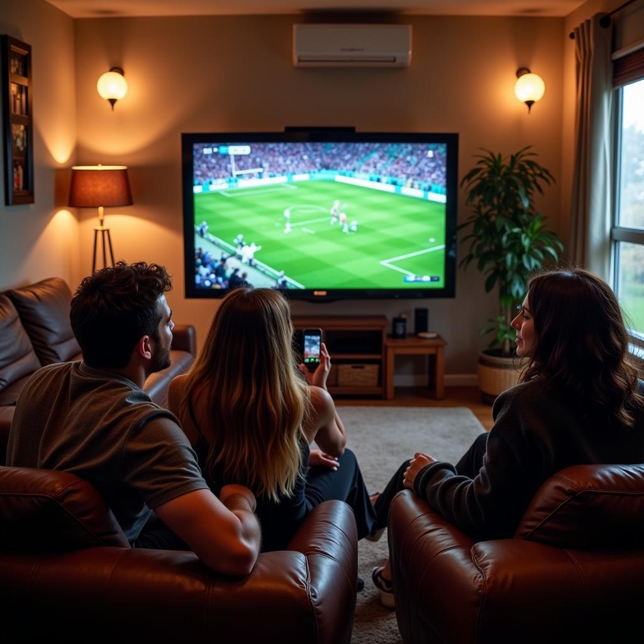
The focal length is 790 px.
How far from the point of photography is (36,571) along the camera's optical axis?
1.42m

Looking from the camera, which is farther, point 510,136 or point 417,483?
point 510,136

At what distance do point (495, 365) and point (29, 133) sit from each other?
10.6ft

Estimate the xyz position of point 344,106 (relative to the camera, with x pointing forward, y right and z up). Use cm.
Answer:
(551, 16, 150)

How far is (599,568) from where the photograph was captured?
1457 millimetres

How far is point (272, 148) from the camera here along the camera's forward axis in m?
5.32

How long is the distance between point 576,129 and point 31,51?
11.0 ft

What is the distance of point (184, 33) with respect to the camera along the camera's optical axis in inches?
215

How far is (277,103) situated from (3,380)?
2.81m

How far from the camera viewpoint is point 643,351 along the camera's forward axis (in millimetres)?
4023

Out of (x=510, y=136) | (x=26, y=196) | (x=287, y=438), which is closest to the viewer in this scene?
(x=287, y=438)

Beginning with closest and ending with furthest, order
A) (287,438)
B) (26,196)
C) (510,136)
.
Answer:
(287,438)
(26,196)
(510,136)

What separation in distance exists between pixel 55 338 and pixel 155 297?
2.84m

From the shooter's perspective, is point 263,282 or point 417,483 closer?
point 417,483

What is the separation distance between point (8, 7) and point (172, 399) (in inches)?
137

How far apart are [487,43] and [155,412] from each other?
468cm

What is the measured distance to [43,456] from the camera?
1572mm

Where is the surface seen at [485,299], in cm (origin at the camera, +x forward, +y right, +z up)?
(571, 117, 16)

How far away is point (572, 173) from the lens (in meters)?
5.09

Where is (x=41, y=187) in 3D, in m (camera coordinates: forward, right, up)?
(5.03, -1.78, 0.86)

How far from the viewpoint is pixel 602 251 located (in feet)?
15.7

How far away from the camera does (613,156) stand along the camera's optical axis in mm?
4766

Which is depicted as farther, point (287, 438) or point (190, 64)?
point (190, 64)
